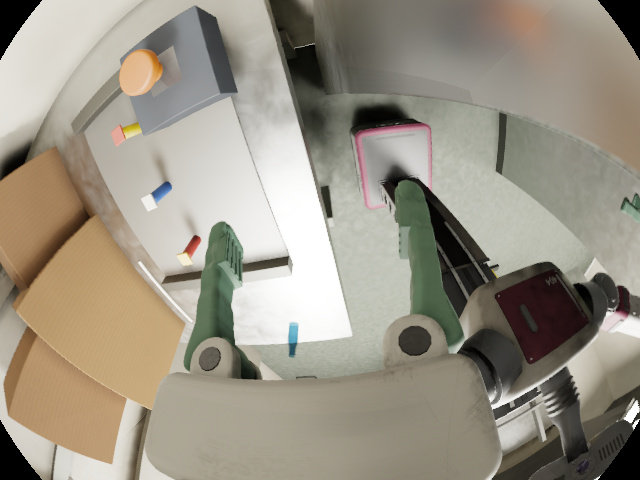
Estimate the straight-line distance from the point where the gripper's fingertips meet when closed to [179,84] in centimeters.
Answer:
21.4

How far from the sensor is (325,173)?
1263 millimetres

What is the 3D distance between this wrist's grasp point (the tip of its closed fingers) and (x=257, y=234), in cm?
27.2

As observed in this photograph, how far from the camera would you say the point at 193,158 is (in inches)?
11.54

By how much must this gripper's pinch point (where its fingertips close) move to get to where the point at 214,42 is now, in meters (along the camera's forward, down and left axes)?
(0.021, -0.207, 0.113)

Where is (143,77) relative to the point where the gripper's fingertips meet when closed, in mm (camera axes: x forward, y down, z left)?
(-20, -134, 155)

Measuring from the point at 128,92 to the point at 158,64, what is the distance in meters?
0.04

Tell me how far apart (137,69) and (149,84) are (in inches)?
0.88

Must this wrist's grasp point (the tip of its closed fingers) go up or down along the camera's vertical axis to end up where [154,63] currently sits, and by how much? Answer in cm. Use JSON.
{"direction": "up", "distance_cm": 14.6}

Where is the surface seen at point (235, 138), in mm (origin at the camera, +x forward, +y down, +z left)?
(281, -147, 122)

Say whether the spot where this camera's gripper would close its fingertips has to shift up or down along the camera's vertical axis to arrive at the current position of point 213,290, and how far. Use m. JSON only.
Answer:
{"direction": "down", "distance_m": 0.036}

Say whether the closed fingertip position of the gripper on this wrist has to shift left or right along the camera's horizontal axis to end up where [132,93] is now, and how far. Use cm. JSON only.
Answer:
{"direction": "left", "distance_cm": 17.3}

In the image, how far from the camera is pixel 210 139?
0.28 metres

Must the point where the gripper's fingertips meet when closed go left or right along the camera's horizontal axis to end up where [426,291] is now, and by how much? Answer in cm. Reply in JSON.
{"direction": "right", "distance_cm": 3.9}

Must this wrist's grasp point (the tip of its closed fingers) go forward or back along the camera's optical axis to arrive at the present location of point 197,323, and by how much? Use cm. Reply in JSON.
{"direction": "back", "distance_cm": 5.9}

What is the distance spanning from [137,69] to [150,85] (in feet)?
0.08

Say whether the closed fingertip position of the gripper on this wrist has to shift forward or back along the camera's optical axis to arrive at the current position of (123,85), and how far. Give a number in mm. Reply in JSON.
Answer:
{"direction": "back", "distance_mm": 22}

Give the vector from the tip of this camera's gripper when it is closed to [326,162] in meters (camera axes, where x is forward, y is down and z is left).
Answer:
(1.087, -0.433, -0.042)

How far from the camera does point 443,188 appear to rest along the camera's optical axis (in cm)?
131.0

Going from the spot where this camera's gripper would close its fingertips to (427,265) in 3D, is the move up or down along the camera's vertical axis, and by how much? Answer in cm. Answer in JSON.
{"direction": "down", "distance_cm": 2.2}
